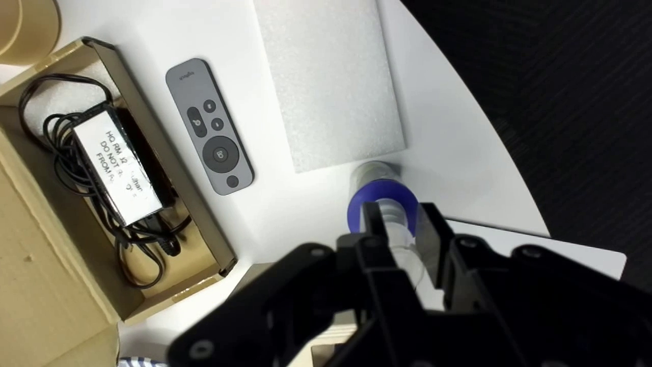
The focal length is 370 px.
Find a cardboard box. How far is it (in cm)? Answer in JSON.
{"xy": [69, 297], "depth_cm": 37.2}
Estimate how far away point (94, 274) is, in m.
0.382
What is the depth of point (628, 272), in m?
1.200
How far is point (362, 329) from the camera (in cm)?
9.1
